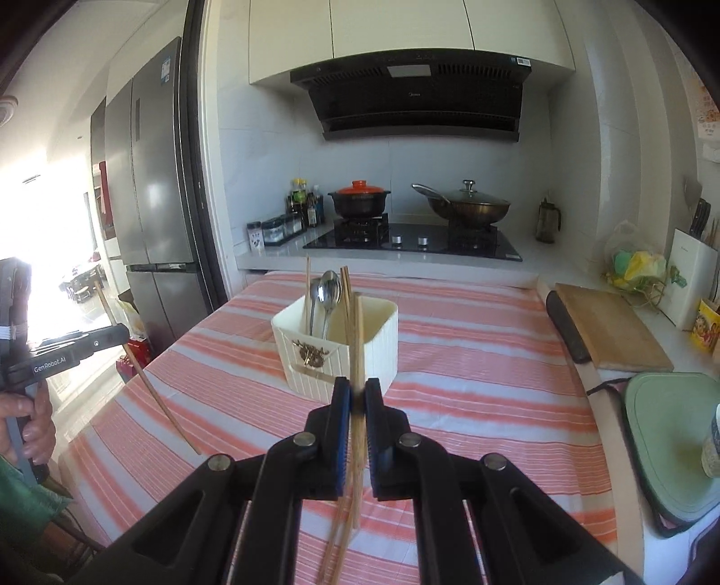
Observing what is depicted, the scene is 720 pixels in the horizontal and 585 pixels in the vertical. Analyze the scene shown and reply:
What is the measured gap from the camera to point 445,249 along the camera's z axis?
0.853 metres

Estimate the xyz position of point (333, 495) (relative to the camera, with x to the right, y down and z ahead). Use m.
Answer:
(-0.006, 0.049, 0.061)

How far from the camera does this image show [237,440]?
1.120ft

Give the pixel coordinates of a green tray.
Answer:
[671,446]

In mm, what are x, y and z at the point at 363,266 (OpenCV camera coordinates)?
(26, -134, 828)

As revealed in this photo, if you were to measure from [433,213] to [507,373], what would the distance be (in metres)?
1.001

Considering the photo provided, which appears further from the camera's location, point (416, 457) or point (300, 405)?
point (300, 405)

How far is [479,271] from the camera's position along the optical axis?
724 mm

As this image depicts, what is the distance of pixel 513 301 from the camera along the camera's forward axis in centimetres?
63.7

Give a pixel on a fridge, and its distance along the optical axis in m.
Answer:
(153, 212), 0.947 m

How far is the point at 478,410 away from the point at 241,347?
1.525 ft

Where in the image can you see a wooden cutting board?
[608,324]

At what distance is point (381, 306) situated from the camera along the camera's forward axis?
0.422m

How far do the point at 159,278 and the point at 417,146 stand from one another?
140.3 cm

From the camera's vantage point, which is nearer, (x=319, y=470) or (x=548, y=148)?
(x=319, y=470)

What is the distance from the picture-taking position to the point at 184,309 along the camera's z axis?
115.5 cm

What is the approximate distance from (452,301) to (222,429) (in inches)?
22.71

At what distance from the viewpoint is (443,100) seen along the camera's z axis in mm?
830

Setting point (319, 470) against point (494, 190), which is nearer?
point (319, 470)

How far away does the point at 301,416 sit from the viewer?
1.259 feet
